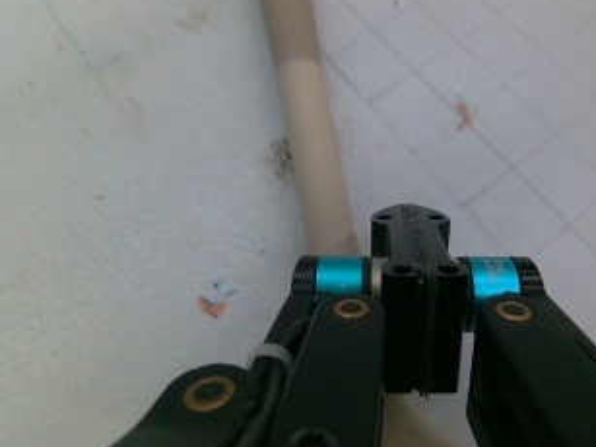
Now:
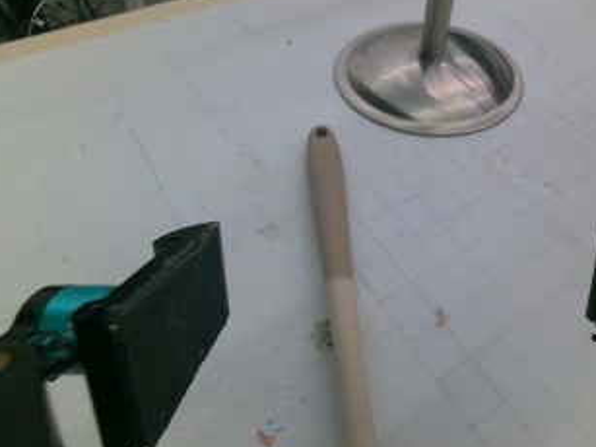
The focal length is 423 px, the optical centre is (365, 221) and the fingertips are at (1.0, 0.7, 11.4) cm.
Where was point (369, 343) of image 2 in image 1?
[356, 161]
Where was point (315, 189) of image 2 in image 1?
out of view
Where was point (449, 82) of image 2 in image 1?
out of view
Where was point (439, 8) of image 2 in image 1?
out of view
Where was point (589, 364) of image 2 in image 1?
out of view
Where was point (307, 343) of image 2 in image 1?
[263, 170]
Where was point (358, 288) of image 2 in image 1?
[333, 85]
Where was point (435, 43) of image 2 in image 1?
out of view
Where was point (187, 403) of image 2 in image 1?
[97, 269]
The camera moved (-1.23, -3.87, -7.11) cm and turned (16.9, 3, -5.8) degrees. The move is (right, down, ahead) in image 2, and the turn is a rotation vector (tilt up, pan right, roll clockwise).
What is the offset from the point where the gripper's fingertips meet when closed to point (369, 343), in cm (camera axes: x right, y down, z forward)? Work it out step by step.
In image 1: (356, 161)
Lens distortion: small
Without the rotation = (356, 161) rotated by (-16.9, -3, 5.8) degrees = (333, 285)
Disparity in y = 285 - 343 = -58 px
Pixels from centre = 285 - 221 = 64 px
Depth = (focal length · move down - pixels from centre · move ahead) / disparity = (423 · (-3.87) - 64 · (-7.11)) / (-58) = (-1637.01 - (-455.04)) / (-58) = -1181.97 / (-58) = 20.4 cm
Right of the camera = (x - centre x) · depth / focal length = (369 - 365) · 20.4 / 423 = 0.2 cm
Down from the camera = (y - centre y) · depth / focal length = (343 - 221) · 20.4 / 423 = 5.9 cm
From the fingertips = (right, down, depth) - fingertips = (0.2, 5.9, 20.4) - (1.0, 0.7, 11.4) = (-0.8, 5.2, 9.0) cm
Is that point where the fingertips would close? no
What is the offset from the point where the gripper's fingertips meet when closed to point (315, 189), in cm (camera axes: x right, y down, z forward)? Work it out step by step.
In image 1: out of view, so can't triangulate
Depth ≈ 24.8 cm
Right of the camera = (x - centre x) · depth / focal length = (315 - 365) · 24.8 / 423 = -2.9 cm
Down from the camera = (y - centre y) · depth / focal length = (189 - 221) · 24.8 / 423 = -1.9 cm
From the fingertips = (right, down, depth) - fingertips = (-2.9, -1.9, 24.8) - (1.0, 0.7, 11.4) = (-3.9, -2.6, 13.4) cm
Is that point where the fingertips would close? no
